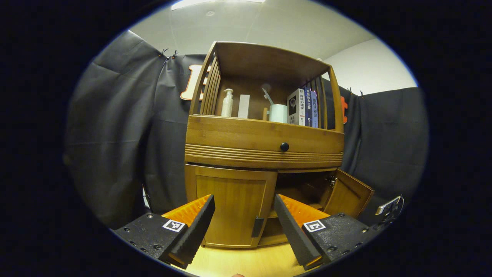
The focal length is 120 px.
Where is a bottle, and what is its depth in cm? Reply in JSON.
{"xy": [228, 100], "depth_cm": 54.1}
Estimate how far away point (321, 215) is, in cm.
7.8
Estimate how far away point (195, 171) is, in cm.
31.6
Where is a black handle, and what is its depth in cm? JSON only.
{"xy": [258, 220], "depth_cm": 33.6}
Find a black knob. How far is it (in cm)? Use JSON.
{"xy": [284, 146], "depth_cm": 32.1}
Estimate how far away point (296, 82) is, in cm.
64.3
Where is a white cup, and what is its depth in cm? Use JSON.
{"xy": [277, 112], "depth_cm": 46.7}
